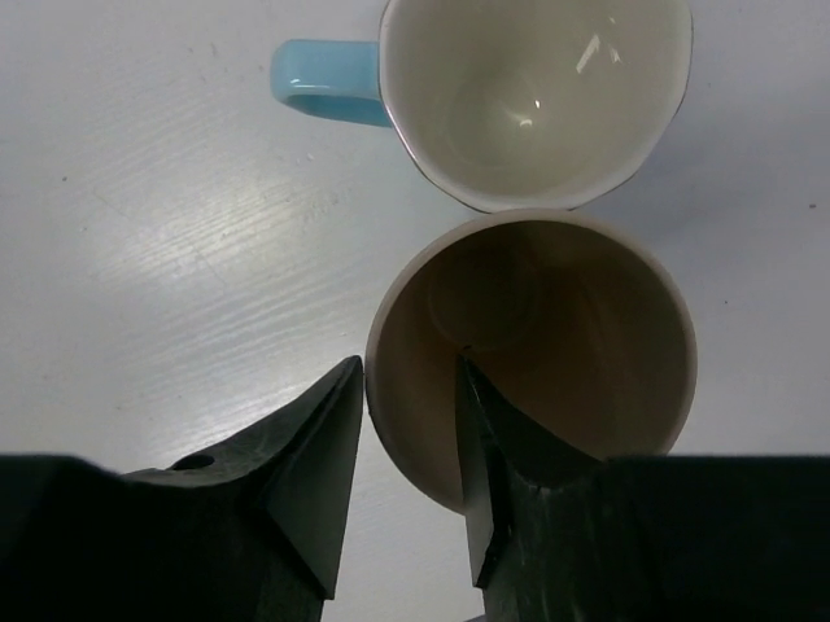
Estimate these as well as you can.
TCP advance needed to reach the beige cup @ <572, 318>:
5.0 cm.
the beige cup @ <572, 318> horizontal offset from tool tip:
Right by 6.6 cm.
